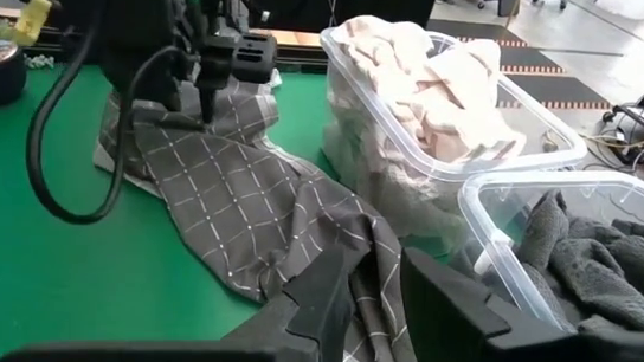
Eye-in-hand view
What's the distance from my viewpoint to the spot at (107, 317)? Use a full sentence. In this image, the depth of the spot at (107, 317) is roughly 30.3 cm.
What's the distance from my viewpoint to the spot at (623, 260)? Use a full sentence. In this image, the depth of the spot at (623, 260) is roughly 25.1 cm.
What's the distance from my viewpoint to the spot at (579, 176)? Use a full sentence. In this image, the depth of the spot at (579, 176) is roughly 29.4 cm.
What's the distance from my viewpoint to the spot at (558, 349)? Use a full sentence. In this image, the depth of the spot at (558, 349) is roughly 4.3 cm.
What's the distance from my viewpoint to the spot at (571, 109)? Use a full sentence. In this image, the depth of the spot at (571, 109) is roughly 280.0 cm.
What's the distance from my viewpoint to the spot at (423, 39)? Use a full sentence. In this image, the depth of the spot at (423, 39) is roughly 44.4 cm.
